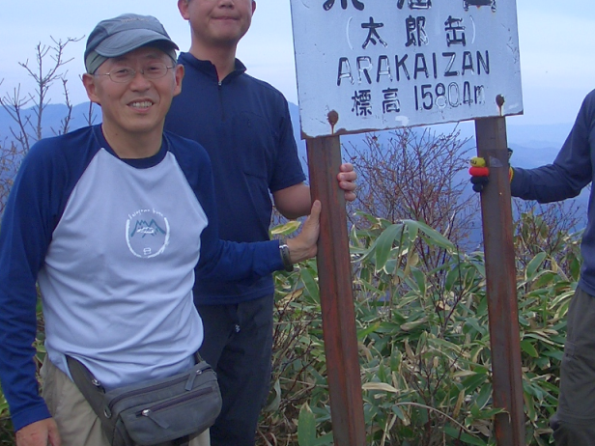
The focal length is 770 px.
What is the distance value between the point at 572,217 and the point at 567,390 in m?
4.16

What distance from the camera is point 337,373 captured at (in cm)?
243

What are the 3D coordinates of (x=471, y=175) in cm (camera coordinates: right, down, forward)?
(61, -17, 268)

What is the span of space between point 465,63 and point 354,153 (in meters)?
4.59

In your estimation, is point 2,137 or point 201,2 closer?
point 201,2

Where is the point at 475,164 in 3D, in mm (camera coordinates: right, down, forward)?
(623, -204, 2666)

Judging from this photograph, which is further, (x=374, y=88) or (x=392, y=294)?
(x=392, y=294)

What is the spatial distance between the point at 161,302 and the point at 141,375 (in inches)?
7.1

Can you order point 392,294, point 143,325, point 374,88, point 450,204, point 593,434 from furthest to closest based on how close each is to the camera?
1. point 450,204
2. point 392,294
3. point 593,434
4. point 374,88
5. point 143,325

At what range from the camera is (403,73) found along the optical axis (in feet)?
7.84

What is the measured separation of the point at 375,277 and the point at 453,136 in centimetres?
314

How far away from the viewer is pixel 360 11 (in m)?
2.29

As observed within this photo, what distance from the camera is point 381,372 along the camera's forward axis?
2940 mm

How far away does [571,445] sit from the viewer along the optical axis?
9.19ft

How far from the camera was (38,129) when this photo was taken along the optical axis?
637 centimetres

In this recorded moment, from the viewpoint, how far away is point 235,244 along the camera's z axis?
234 centimetres

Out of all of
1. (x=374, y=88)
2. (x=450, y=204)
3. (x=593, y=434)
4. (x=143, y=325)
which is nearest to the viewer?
(x=143, y=325)

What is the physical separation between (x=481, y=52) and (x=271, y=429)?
161 cm

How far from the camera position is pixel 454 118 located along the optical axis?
253 cm

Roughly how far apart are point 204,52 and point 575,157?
1502 millimetres

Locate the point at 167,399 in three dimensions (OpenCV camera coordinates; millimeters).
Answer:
(-311, 423, 1927)

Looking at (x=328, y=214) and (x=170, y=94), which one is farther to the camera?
(x=328, y=214)

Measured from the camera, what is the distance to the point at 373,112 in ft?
7.64
